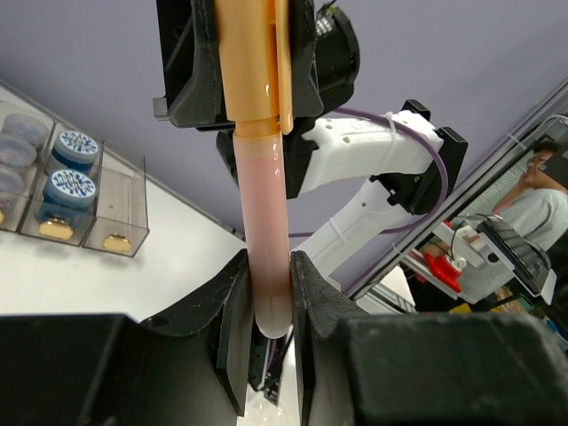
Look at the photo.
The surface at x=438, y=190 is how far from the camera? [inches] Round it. 17
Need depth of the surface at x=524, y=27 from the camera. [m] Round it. 0.62
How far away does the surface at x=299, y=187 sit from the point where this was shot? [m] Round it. 0.33
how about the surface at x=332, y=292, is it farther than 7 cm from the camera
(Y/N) Y
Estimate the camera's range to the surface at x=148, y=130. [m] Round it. 0.76
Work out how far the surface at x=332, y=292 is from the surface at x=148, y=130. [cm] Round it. 76
